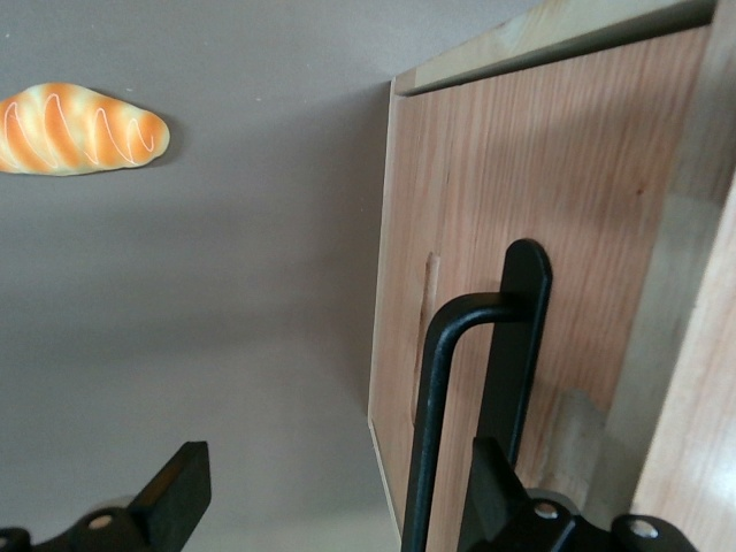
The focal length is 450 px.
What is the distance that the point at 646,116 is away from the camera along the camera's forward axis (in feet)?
0.332

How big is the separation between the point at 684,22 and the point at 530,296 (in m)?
0.083

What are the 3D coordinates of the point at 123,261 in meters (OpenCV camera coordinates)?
(-0.214, -0.018, 0.383)

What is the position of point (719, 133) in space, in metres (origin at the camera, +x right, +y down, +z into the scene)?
(0.065, -0.028, 0.083)

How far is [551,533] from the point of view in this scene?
9.5cm

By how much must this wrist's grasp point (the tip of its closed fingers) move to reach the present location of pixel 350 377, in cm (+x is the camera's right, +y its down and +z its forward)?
(-1.0, 4.5, 29.4)

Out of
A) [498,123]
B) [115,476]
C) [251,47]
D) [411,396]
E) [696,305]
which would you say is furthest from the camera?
[115,476]

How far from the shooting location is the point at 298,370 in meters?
0.445

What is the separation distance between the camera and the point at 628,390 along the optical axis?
105mm

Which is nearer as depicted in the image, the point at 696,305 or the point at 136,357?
the point at 696,305

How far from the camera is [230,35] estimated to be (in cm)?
34.2

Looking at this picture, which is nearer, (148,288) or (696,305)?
(696,305)

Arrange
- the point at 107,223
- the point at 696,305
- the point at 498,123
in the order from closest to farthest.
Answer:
the point at 696,305, the point at 498,123, the point at 107,223

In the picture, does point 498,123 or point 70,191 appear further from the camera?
point 70,191

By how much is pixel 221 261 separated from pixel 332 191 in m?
0.117

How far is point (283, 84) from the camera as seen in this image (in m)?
0.360

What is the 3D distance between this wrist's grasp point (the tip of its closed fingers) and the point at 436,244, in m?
0.134

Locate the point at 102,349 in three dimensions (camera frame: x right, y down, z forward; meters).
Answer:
(-0.245, 0.061, 0.405)

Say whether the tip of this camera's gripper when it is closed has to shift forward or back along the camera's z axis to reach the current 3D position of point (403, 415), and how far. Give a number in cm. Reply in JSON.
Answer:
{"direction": "forward", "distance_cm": 17.4}

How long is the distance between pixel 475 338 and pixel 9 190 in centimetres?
37.8

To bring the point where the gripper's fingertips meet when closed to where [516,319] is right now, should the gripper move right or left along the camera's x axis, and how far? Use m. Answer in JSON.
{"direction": "right", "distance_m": 0.063}

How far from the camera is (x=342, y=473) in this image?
1.628 feet

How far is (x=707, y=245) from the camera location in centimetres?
8.4

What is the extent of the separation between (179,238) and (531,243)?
322 mm

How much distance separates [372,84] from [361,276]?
169 millimetres

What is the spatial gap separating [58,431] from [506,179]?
0.470m

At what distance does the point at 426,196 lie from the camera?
11.15 inches
